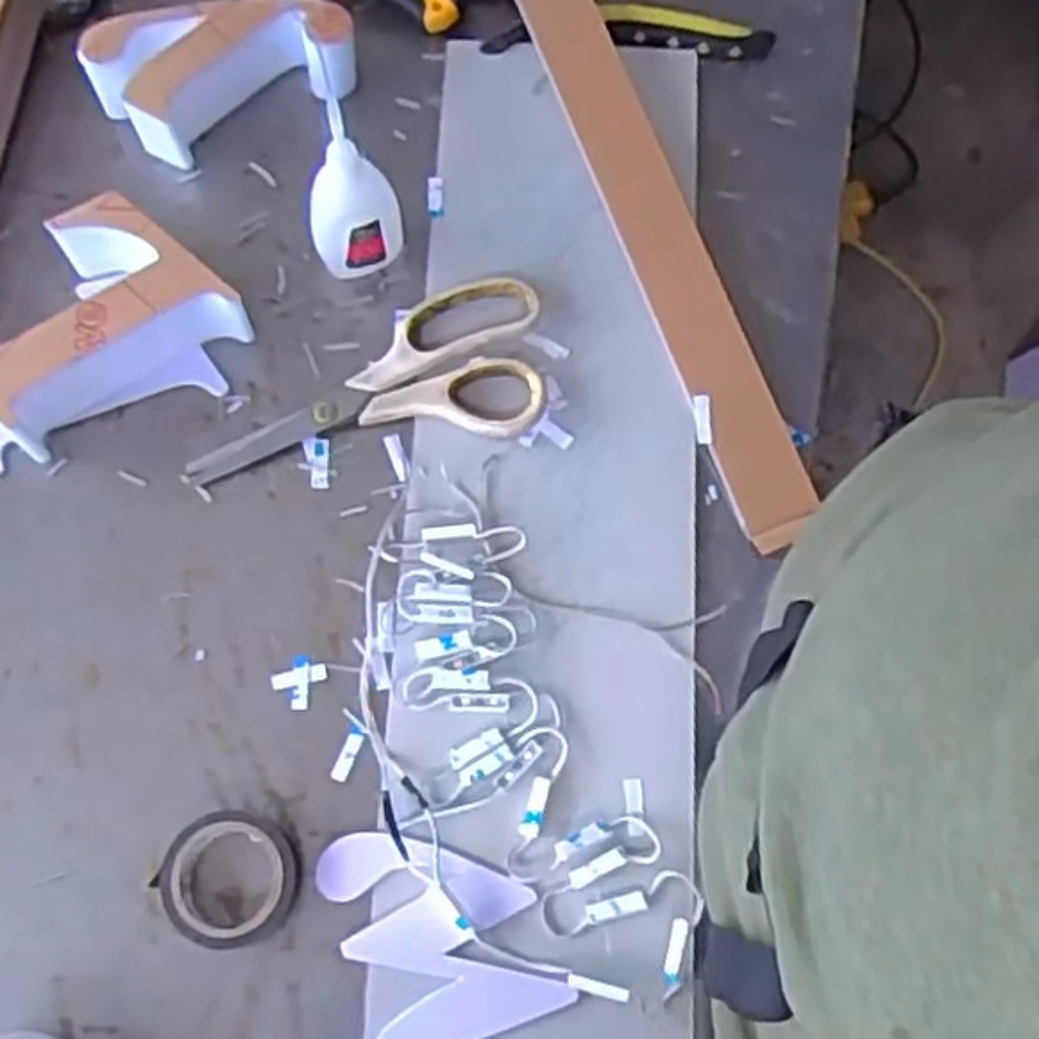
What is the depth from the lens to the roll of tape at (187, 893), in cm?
48.0
